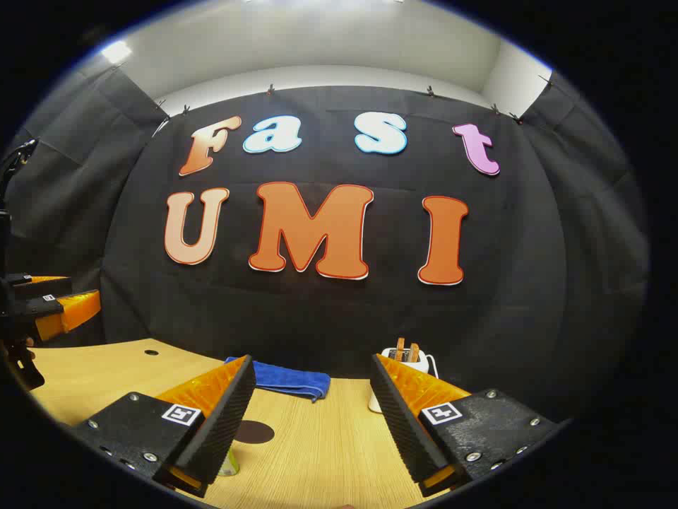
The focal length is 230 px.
Q: From the camera, how far is the surface at 188,268? Give it in metres. Round it. Return JSON.
A: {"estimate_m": 0.66}
Q: the depth at the surface at 127,321? Give it in metres. Round it. Return JSON.
A: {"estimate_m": 0.61}
Q: the depth at the surface at 325,143? Give it in metres. Round it. Return JSON.
A: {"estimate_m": 0.71}
Q: Need depth of the surface at 289,189 from the camera. Give it in metres. Round it. Return JSON.
A: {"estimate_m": 0.67}
Q: the depth at the surface at 256,160? Give it in metres. Round it. Return JSON.
A: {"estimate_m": 0.71}
Q: How far back from the lens is the surface at 132,244? Give it in metres. Round it. Return JSON.
A: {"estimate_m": 0.69}
